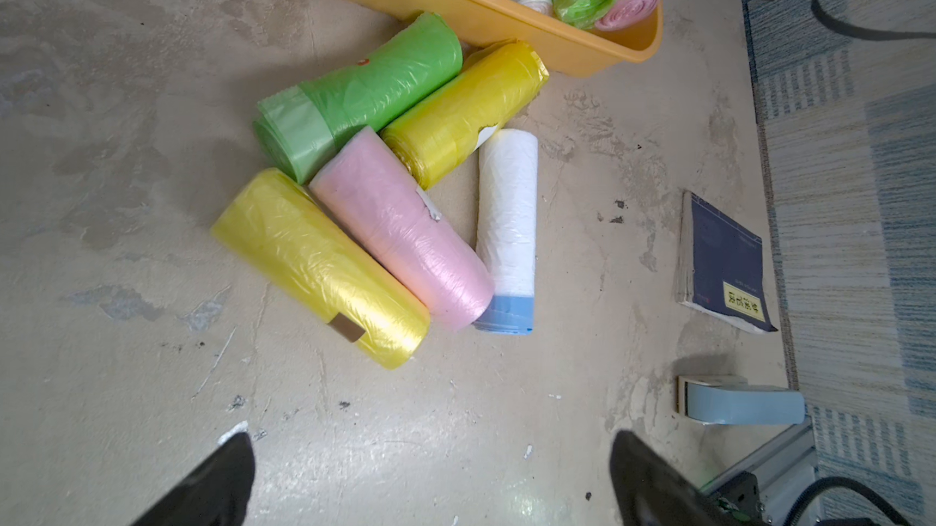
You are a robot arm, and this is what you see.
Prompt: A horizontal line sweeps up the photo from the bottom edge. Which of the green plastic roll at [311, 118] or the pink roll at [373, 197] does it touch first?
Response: the pink roll

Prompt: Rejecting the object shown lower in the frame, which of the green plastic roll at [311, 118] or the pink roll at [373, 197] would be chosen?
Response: the green plastic roll

